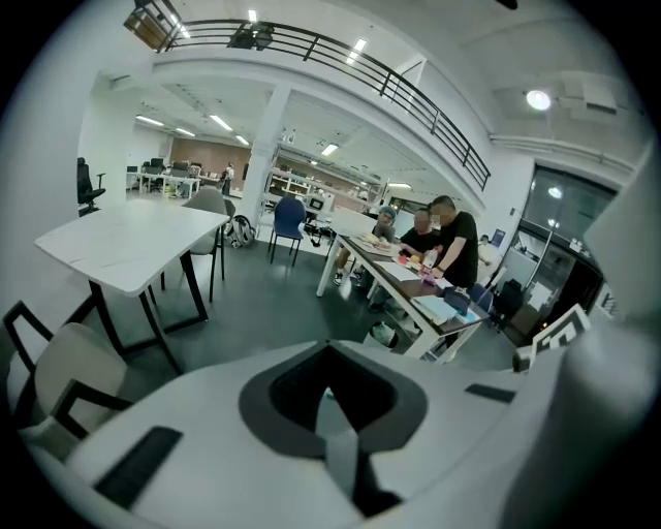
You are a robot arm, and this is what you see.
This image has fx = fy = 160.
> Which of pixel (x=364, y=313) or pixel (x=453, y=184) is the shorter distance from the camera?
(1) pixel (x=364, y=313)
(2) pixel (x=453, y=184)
(1)
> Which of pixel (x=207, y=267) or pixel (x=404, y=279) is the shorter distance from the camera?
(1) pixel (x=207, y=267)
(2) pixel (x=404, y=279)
(2)
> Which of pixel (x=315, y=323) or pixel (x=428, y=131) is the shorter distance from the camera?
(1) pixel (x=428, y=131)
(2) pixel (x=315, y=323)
(2)
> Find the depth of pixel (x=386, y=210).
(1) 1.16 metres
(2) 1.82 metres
(2)
